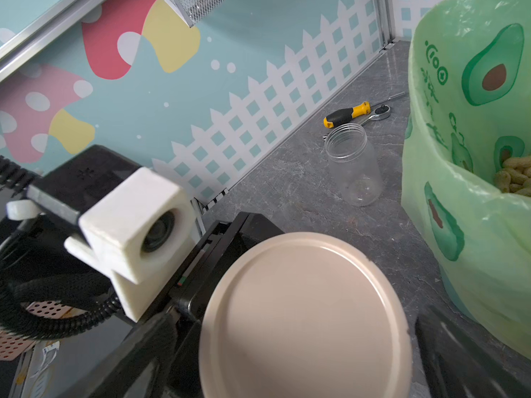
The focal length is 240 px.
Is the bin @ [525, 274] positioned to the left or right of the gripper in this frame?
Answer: right
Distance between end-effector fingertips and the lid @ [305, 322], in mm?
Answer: 7
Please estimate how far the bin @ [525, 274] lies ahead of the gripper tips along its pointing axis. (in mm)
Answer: 30
